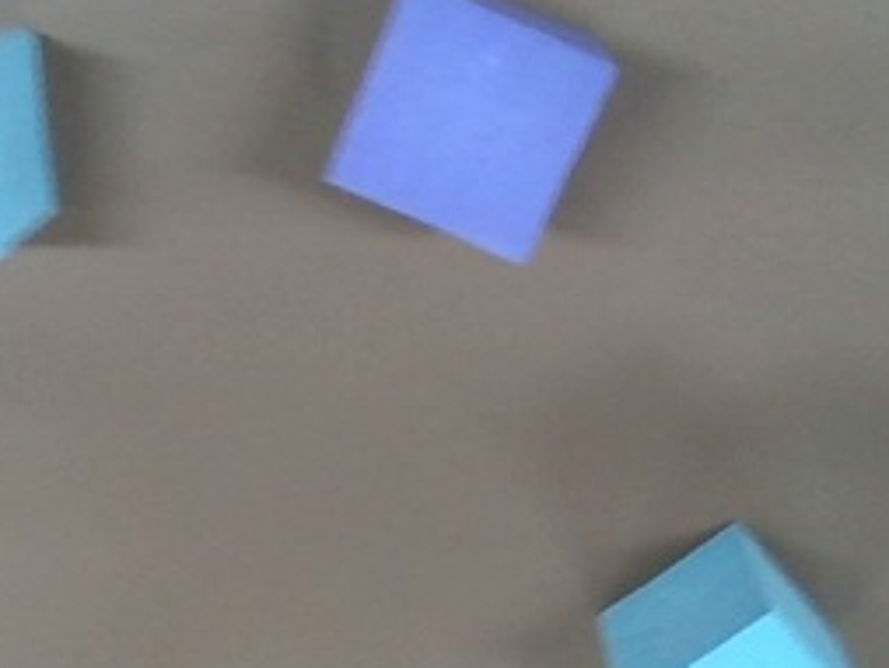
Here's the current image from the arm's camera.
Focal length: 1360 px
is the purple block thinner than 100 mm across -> yes
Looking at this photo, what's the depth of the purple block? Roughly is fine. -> 364 mm
